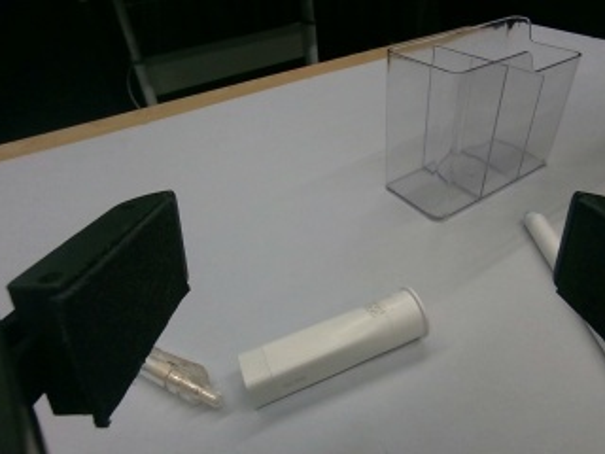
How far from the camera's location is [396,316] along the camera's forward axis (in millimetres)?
190

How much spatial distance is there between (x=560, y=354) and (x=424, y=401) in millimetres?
73

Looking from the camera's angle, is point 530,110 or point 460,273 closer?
point 460,273

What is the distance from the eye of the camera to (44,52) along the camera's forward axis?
5.204ft

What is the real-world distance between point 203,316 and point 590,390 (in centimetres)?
19.6

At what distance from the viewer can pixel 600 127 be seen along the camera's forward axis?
13.94 inches

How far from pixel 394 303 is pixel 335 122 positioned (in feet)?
0.865

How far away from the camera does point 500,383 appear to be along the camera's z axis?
181 millimetres

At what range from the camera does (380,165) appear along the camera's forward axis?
1.116 ft

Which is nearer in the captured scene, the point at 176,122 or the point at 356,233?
the point at 356,233

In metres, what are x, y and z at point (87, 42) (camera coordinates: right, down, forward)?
(-0.794, -0.687, 1.598)

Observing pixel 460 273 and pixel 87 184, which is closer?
pixel 460 273

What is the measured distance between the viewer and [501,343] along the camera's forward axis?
0.197m

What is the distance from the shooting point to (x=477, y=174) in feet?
0.881

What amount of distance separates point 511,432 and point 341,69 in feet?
1.746

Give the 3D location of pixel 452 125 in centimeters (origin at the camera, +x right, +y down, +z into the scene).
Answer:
(8.7, -5.9, 23.0)

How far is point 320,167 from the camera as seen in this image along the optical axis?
0.348 meters

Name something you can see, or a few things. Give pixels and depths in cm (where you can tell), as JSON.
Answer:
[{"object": "short white capped tube", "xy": [333, 345], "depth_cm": 18.6}, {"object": "clear thin pen", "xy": [180, 377]}]
